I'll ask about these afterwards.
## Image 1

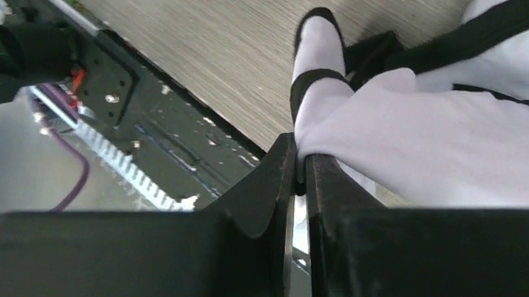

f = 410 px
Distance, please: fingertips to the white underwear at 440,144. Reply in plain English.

About 5.2 cm straight-line.

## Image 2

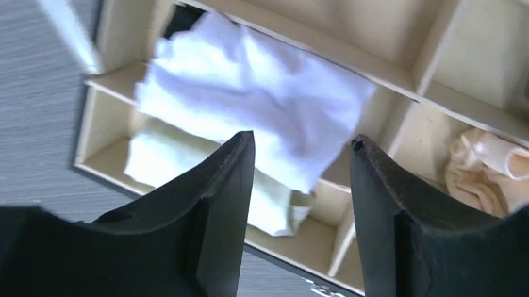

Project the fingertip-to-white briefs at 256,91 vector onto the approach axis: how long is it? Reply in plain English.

4.4 cm in the pointing direction.

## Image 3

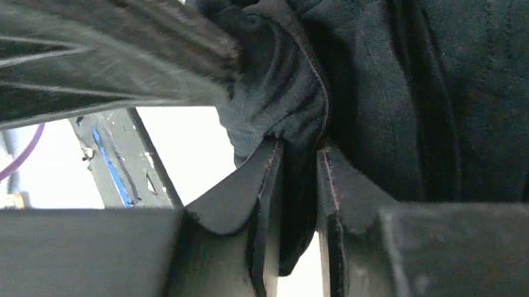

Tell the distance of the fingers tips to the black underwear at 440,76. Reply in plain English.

My estimate: 6.4 cm.

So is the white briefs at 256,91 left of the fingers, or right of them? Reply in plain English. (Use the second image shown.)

For the white briefs at 256,91, it's left.

